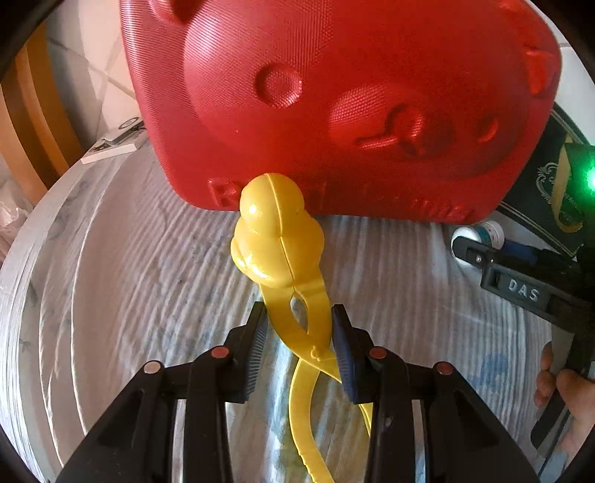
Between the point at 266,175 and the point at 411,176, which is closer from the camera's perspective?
the point at 266,175

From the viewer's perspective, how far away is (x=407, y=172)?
129 mm

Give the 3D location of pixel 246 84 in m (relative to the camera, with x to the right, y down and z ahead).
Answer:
(-0.023, -0.077, 0.084)

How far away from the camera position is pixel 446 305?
150 millimetres

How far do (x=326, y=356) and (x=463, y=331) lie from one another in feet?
0.396

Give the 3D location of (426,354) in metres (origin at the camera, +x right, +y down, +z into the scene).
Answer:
(0.092, 0.074, 0.130)

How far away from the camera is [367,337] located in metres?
0.090

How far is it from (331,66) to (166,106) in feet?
0.309

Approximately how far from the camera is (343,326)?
9.7cm

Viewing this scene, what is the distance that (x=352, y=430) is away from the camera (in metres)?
0.104

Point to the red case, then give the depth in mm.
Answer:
[335,104], 91 mm

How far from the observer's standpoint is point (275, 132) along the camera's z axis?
0.360 ft

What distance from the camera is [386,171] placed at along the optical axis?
0.129 meters

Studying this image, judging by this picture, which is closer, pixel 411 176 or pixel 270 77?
pixel 270 77

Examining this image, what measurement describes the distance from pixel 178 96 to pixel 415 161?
144 millimetres

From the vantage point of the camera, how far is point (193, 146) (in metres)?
0.123

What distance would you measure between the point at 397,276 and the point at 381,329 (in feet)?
0.149

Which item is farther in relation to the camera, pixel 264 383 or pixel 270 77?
pixel 264 383
